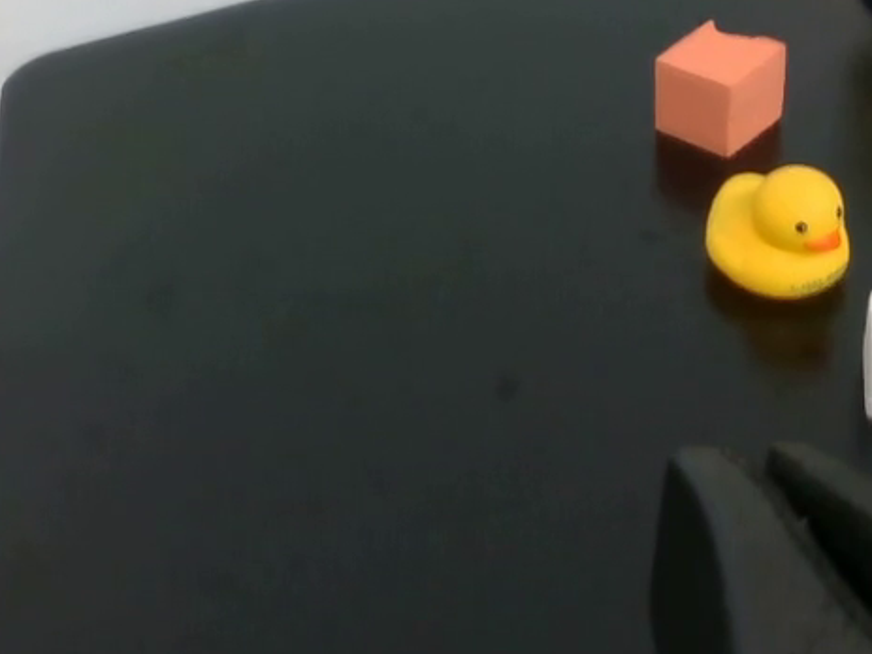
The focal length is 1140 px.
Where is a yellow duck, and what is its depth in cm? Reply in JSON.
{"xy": [778, 242], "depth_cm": 41.8}
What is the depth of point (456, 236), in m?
0.490
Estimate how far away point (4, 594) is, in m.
0.391
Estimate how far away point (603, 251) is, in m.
0.465
